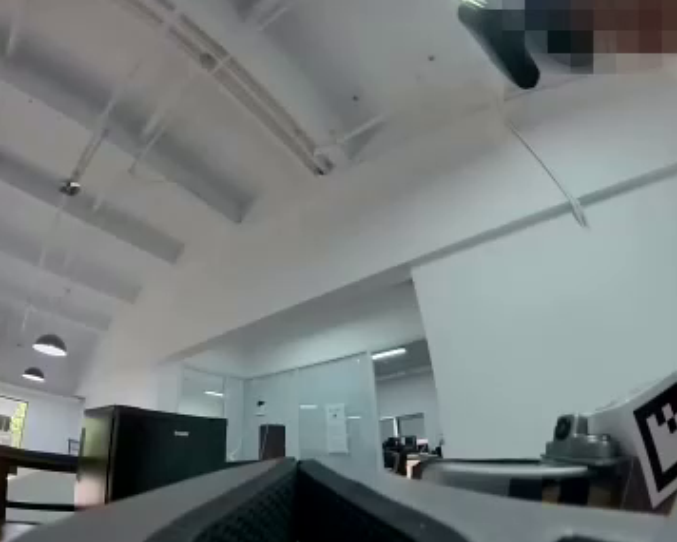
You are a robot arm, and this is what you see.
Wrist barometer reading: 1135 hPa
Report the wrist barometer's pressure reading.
1135 hPa

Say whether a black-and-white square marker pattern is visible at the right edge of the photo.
Yes, part of a black-and-white marker is visible at the right edge.

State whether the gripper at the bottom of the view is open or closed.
It looks closed.

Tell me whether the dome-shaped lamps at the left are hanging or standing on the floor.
The dome-shaped lamps are hanging from the ceiling.

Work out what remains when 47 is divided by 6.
The remainder is 5.

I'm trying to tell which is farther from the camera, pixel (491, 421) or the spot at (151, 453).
The farther one is pixel (491, 421).

